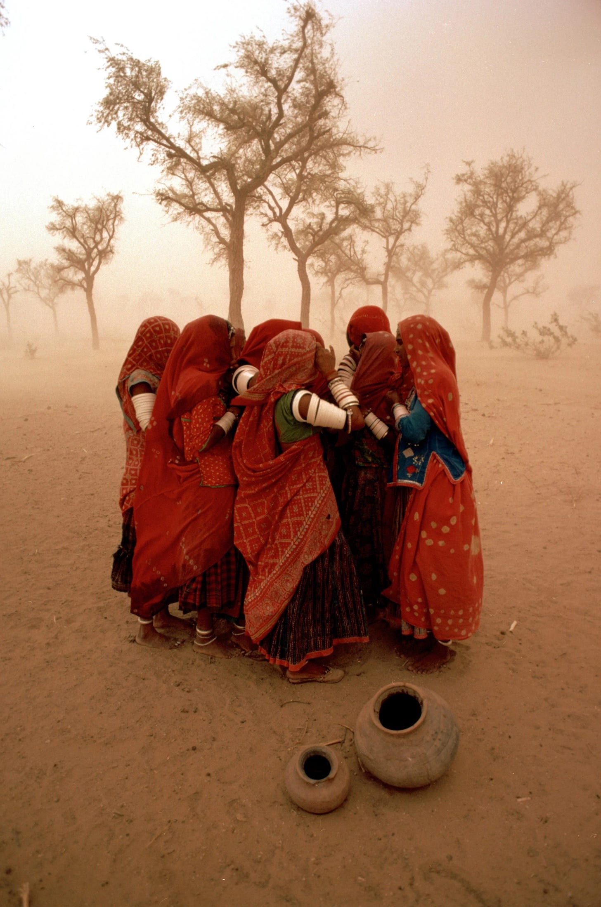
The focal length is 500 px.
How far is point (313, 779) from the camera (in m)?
2.188
